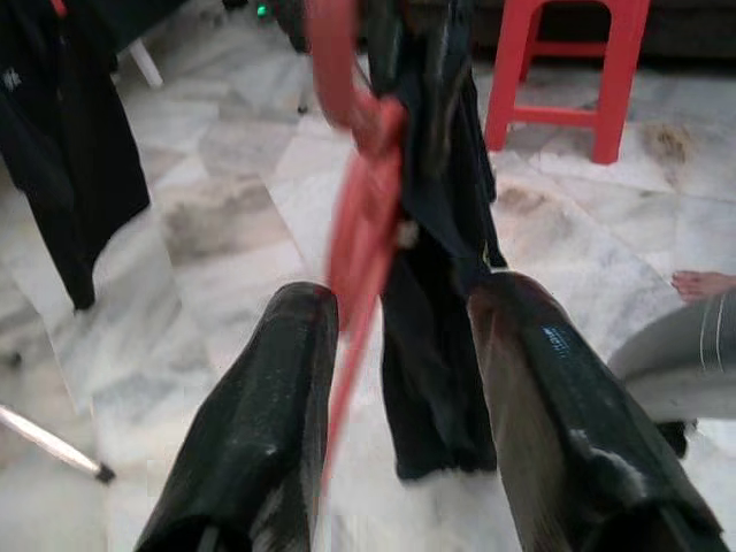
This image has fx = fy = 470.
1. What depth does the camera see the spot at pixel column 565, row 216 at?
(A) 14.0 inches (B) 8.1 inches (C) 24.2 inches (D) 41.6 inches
(D)
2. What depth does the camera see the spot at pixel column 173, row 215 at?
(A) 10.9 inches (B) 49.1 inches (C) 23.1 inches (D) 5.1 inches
(B)
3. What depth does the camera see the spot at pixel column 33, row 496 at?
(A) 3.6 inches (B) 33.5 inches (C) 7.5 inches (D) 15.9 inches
(B)
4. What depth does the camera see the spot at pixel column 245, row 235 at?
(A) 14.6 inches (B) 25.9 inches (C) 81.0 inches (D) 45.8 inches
(D)
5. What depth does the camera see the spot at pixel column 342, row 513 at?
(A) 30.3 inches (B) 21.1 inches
(A)
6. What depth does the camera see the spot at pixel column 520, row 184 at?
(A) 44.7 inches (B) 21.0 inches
(A)
